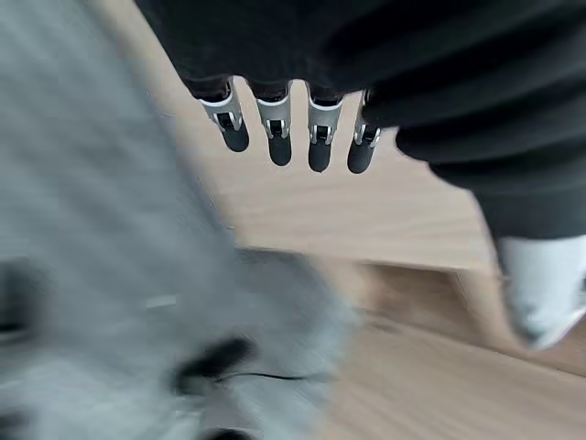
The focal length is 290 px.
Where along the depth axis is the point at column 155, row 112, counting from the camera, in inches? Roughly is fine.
Roughly 24 inches.

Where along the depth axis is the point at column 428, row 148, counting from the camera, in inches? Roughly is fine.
Roughly 3 inches.

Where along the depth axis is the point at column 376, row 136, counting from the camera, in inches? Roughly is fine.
Roughly 5 inches.

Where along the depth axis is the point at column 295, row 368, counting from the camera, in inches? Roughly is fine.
Roughly 31 inches.

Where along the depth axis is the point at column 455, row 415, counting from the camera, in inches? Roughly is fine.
Roughly 21 inches.

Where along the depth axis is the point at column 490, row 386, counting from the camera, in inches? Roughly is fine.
Roughly 21 inches.

